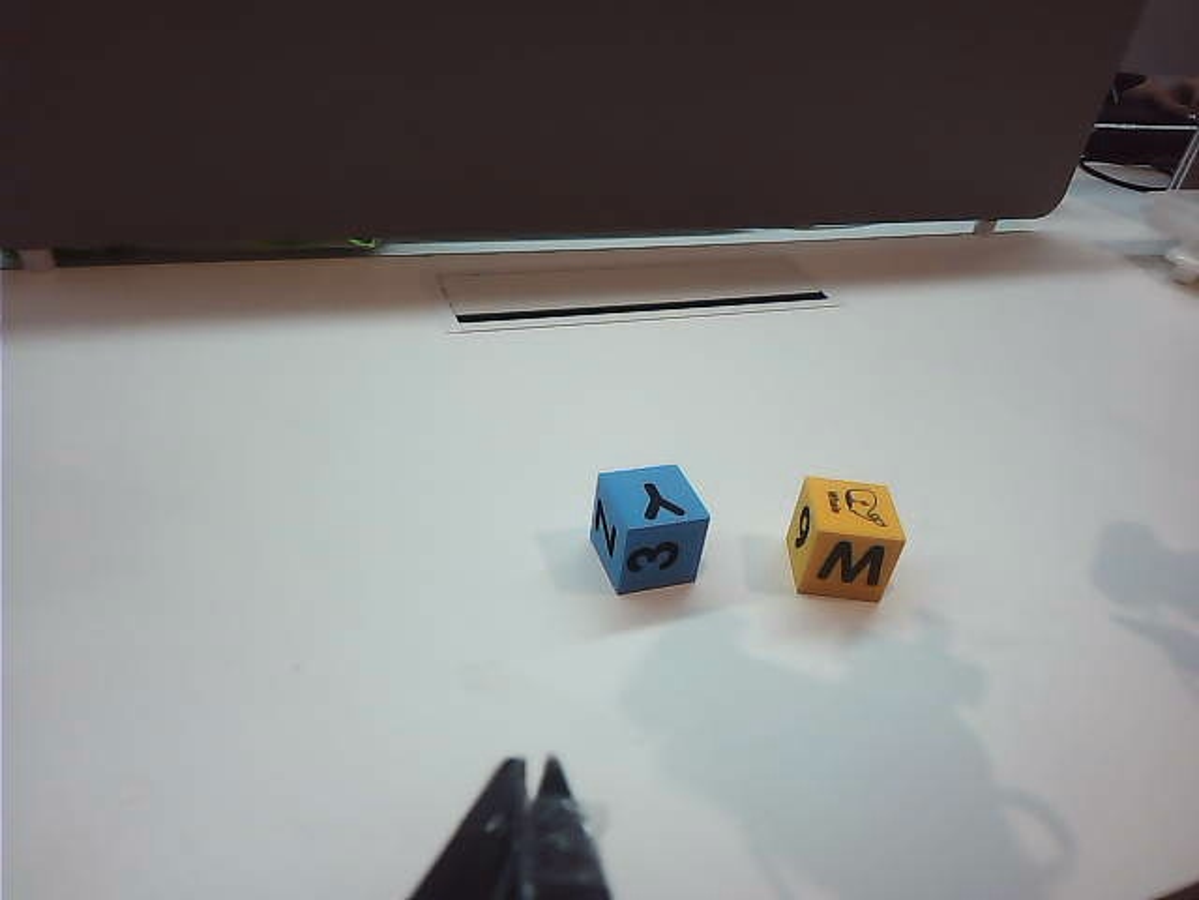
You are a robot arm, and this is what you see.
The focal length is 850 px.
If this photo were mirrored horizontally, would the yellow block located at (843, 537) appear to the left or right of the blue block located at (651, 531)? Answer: left
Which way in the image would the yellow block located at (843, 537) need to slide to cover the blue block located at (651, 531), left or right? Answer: left
